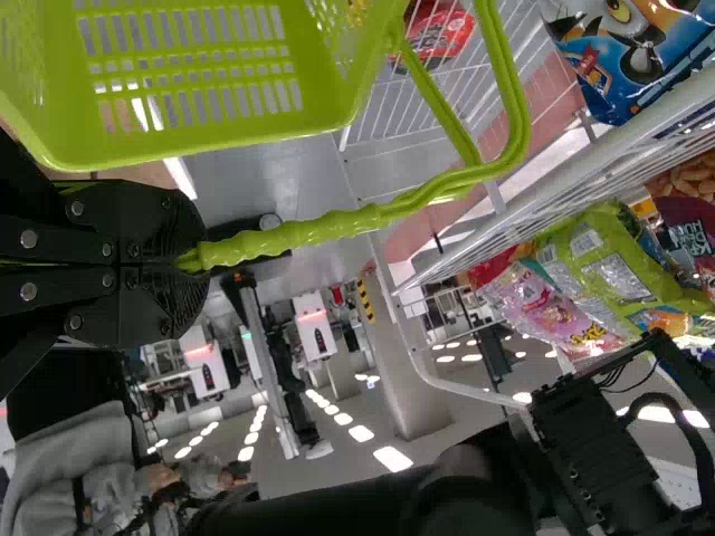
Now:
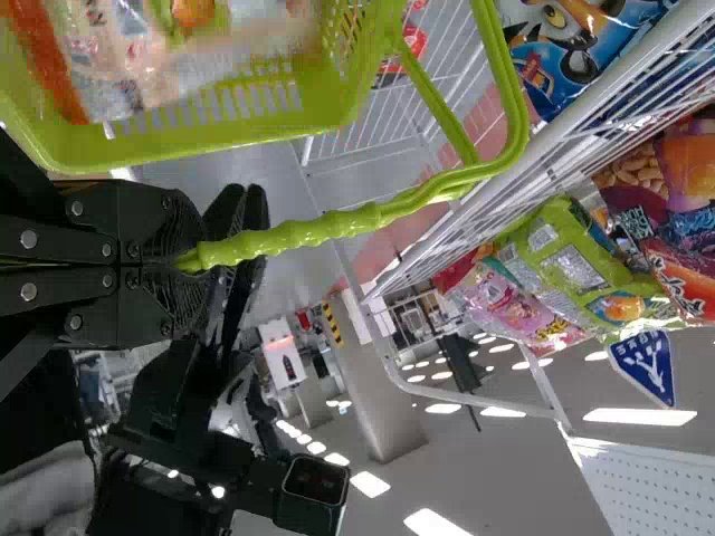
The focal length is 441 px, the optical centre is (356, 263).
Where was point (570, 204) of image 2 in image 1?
[619, 211]
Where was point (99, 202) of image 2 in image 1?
on the gripper
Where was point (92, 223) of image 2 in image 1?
on the gripper
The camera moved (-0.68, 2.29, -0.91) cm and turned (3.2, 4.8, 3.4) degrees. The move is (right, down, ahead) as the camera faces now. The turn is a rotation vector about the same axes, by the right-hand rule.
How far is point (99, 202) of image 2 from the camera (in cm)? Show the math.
Same point in image 1: it moves with the camera, so can't triangulate
Estimated depth ~ 13.4 cm
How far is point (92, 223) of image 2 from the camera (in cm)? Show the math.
Same point in image 1: it moves with the camera, so can't triangulate
Estimated depth ~ 13.2 cm
